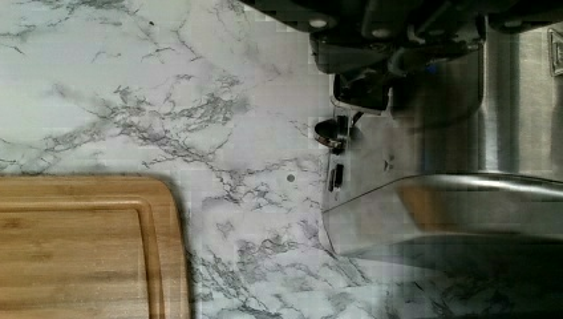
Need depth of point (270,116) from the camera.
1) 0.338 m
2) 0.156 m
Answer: 1) 0.338 m
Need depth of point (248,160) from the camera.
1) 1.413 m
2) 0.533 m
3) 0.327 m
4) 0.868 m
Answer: 3) 0.327 m
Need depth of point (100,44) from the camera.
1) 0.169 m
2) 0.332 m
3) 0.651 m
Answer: 2) 0.332 m
